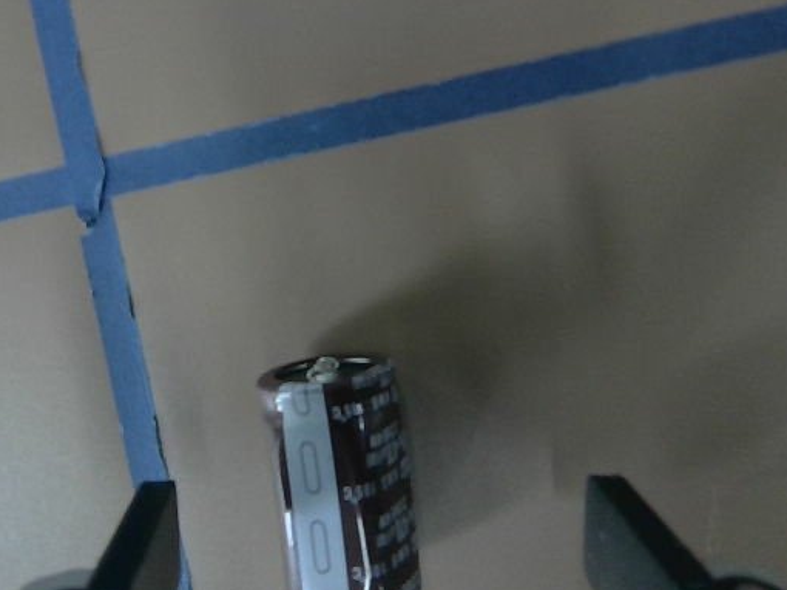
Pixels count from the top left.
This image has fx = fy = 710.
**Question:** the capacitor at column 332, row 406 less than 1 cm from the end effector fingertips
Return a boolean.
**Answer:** False

